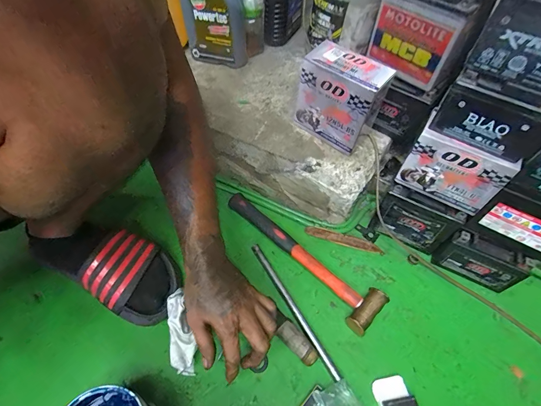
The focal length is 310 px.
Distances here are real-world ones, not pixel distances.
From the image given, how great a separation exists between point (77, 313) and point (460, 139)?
60.3 cm

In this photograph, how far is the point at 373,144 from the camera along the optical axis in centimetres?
56.2

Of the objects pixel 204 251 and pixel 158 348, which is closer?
pixel 204 251

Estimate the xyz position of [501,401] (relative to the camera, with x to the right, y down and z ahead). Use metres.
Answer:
(0.318, 0.274, 0.452)

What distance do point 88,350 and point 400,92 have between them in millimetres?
615

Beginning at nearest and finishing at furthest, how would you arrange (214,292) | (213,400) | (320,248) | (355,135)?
1. (214,292)
2. (213,400)
3. (355,135)
4. (320,248)

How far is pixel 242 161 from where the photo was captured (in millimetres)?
592

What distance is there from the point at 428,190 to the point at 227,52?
1.558 ft

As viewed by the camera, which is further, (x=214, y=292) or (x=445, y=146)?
(x=445, y=146)

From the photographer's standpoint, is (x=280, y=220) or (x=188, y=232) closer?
(x=188, y=232)

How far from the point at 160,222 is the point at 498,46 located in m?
0.54

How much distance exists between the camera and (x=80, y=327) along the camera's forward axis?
452 mm

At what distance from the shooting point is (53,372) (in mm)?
411

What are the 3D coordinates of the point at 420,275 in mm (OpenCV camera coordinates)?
(255, 124, 548)

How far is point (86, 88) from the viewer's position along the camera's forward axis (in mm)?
162

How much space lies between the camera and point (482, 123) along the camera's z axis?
15.21 inches

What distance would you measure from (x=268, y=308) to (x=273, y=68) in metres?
0.53

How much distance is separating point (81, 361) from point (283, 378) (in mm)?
288

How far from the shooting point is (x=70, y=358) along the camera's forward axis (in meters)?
0.42

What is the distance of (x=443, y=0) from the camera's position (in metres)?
0.40

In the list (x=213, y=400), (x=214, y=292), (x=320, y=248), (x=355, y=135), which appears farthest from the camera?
(x=320, y=248)

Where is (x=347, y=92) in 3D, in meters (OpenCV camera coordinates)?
(0.111, -0.162, 0.461)

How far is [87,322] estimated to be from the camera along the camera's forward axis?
456 millimetres
